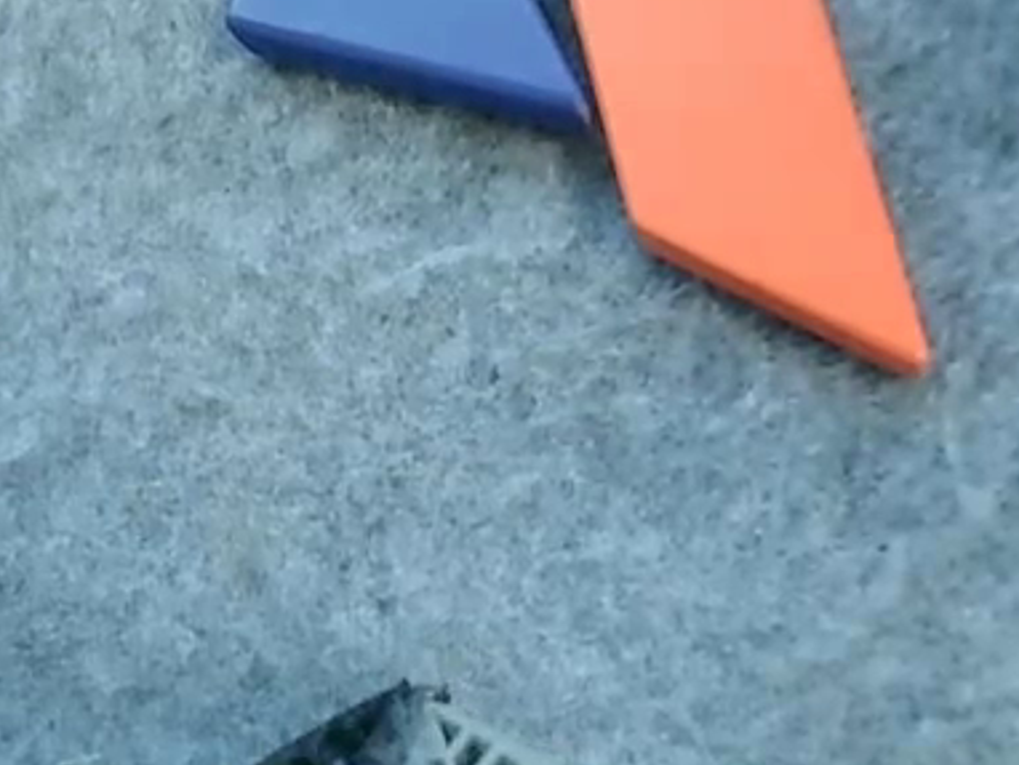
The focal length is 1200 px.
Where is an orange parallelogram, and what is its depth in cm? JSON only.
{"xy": [700, 11], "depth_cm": 12.9}
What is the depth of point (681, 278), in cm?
13.7
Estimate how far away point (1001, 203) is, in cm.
12.8
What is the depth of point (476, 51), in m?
0.135
